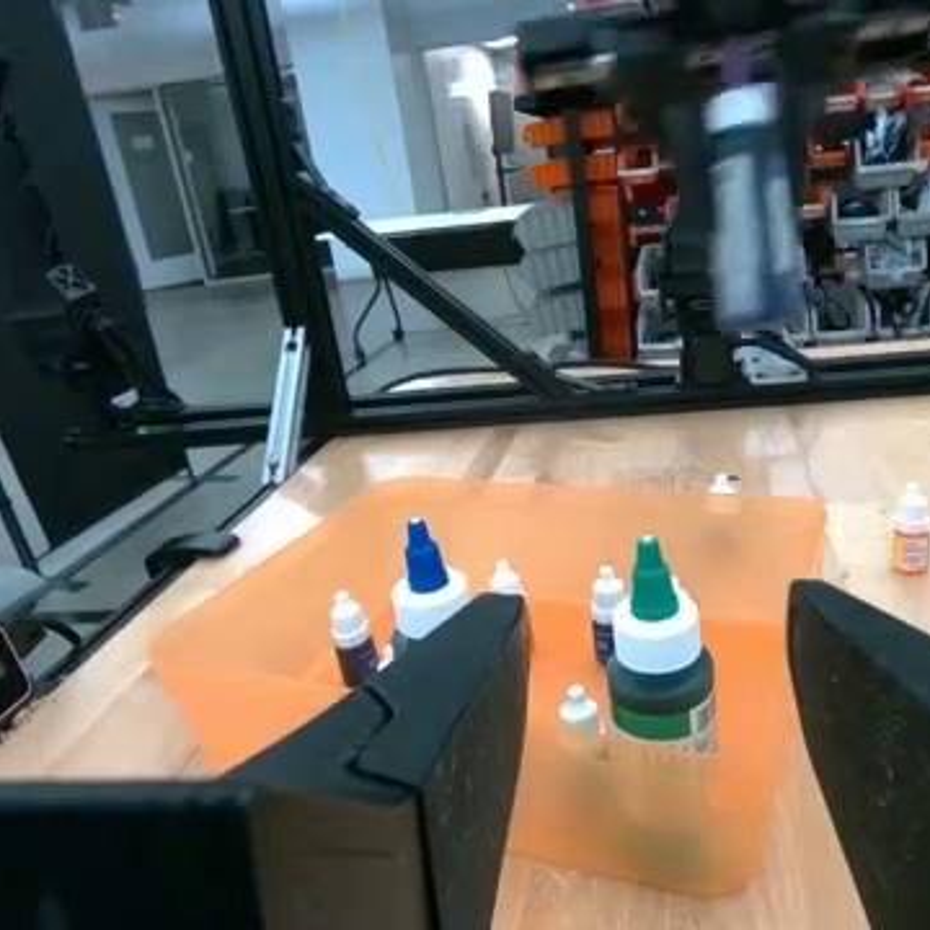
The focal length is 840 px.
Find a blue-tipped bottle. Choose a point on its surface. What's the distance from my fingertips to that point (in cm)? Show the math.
Where the fingertips would meet: at (658, 611), depth: about 10.9 cm
Blue-tipped bottle: at (430, 592), depth: about 29.6 cm
Ahead = object depth - fingertip depth = 29.6 - 10.9 = 18.7 cm
Right of the fingertips: about -6.2 cm
Down from the fingertips: about 2.5 cm
Total distance = sqrt(ahead^2 + right^2 + down^2) = sqrt(18.7^2 + (-6.2)^2 + 2.5^2) = 19.9 cm
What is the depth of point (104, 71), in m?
3.65
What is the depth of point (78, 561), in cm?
245.3
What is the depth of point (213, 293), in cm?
410.6
